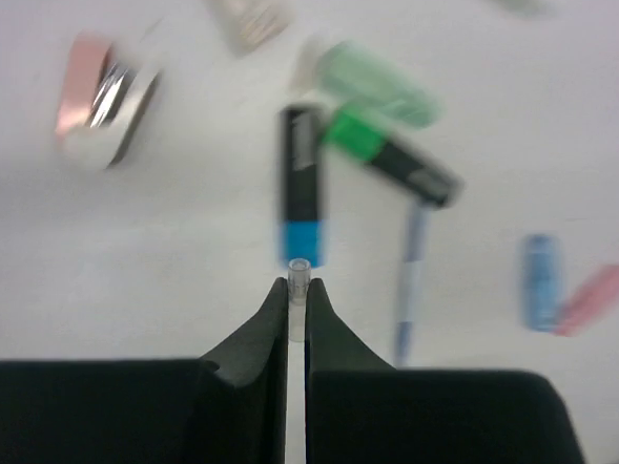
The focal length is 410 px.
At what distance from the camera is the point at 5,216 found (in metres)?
0.218

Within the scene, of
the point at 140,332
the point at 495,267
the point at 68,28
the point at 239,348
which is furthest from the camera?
the point at 495,267

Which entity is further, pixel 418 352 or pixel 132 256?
pixel 418 352

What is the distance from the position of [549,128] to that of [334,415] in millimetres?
276

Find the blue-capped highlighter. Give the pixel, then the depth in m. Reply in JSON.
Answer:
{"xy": [301, 185], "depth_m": 0.237}

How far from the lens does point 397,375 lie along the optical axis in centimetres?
3.7

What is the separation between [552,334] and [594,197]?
0.107m

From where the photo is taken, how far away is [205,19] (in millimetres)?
205

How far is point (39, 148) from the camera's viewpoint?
0.691 ft

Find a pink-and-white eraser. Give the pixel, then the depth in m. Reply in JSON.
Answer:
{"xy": [104, 101], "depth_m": 0.187}

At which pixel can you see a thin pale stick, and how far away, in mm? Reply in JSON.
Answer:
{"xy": [300, 273], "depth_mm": 141}

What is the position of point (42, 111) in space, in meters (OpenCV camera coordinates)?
(-0.133, -0.060, 0.206)

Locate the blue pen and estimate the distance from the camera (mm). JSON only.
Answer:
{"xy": [410, 283], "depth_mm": 270}

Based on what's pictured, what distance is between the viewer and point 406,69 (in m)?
0.228

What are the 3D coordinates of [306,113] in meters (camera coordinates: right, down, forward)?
(-0.002, -0.065, 0.227)

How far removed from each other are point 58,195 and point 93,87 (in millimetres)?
68

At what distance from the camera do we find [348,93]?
227 mm

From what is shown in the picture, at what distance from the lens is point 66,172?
0.709 ft

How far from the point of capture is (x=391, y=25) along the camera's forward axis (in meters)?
0.220

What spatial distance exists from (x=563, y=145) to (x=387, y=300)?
0.152 m

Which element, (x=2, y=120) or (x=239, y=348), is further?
(x=2, y=120)
